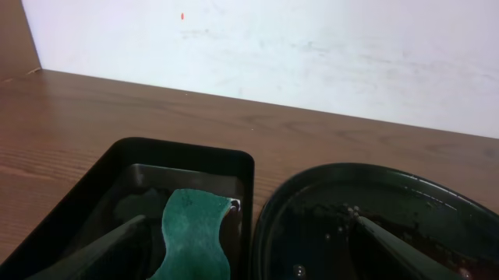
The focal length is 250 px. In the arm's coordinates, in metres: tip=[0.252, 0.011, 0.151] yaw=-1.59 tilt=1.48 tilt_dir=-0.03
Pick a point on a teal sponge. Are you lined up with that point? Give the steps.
Teal sponge: at (195, 232)
Where the gripper would land, going straight down: below the picture
Error right in the picture: about -0.036 m
Error up in the picture: about 0.098 m
Picture right, in the arm's axes = (cos(yaw), sin(yaw)) = (cos(-1.59), sin(-1.59)) = (-0.019, -1.000)
Picture up, in the arm's axes = (-sin(yaw), cos(yaw)) = (1.000, -0.019)
Move = error right * picture right + error up * picture up = -0.036 * (-0.019, -1.000) + 0.098 * (1.000, -0.019) = (0.099, 0.034) m
New position = tip + move = (0.252, 0.011) + (0.099, 0.034) = (0.351, 0.045) m
Length of the move = sqrt(0.099^2 + 0.034^2) = 0.105 m
Lined up (within 0.02 m)? 0.105 >= 0.02, so no
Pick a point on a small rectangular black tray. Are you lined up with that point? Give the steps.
Small rectangular black tray: at (187, 148)
Where the gripper would land, going straight down: below the picture
Error right in the picture: about -0.072 m
Error up in the picture: about 0.228 m
Picture right, in the arm's axes = (cos(yaw), sin(yaw)) = (cos(-1.59), sin(-1.59)) = (-0.019, -1.000)
Picture up, in the arm's axes = (-sin(yaw), cos(yaw)) = (1.000, -0.019)
Move = error right * picture right + error up * picture up = -0.072 * (-0.019, -1.000) + 0.228 * (1.000, -0.019) = (0.229, 0.068) m
New position = tip + move = (0.252, 0.011) + (0.229, 0.068) = (0.481, 0.079) m
Length of the move = sqrt(0.229^2 + 0.068^2) = 0.239 m
Lined up (within 0.02 m)? 0.239 >= 0.02, so no
